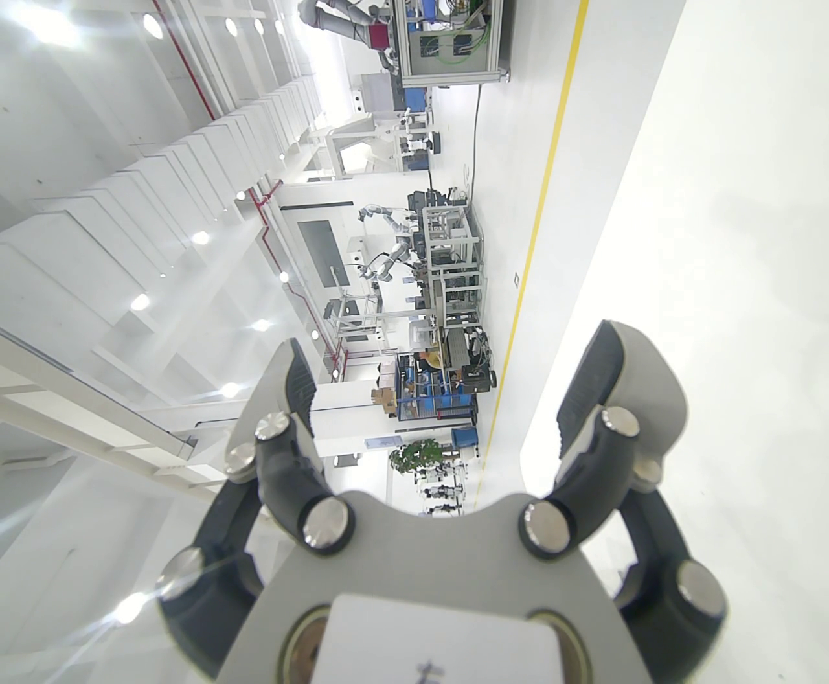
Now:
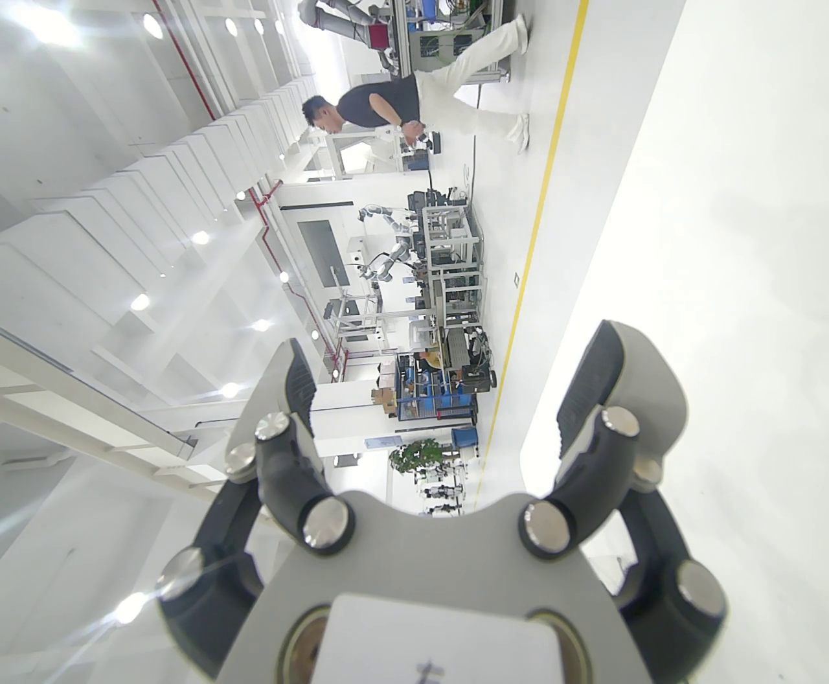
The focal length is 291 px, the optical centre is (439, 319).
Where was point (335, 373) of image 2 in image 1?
[335, 373]
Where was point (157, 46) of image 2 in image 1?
[157, 46]
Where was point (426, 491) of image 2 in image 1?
[426, 491]
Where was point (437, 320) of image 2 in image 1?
[437, 320]
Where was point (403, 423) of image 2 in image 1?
[403, 423]
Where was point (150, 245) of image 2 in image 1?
[150, 245]
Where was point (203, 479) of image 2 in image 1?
[203, 479]
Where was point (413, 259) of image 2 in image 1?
[413, 259]
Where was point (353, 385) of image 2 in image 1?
[353, 385]
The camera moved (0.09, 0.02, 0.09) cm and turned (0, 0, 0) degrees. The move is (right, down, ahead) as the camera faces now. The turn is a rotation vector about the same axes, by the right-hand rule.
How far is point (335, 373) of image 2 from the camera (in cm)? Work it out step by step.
Same point in image 1: (335, 373)
Lens distortion: small
With the camera's turn undone = (335, 373) rotated by (0, 0, 0) degrees = (335, 373)
Disparity in x = 335 - 335 = 0 px, too small to triangulate
Depth ≈ 721.6 cm
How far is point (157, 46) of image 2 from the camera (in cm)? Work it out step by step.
Same point in image 1: (157, 46)
Lens distortion: small
With the camera's turn undone = (157, 46) rotated by (0, 0, 0) degrees = (157, 46)
Disparity in x = 157 - 157 = 0 px, too small to triangulate
Depth ≈ 364.5 cm
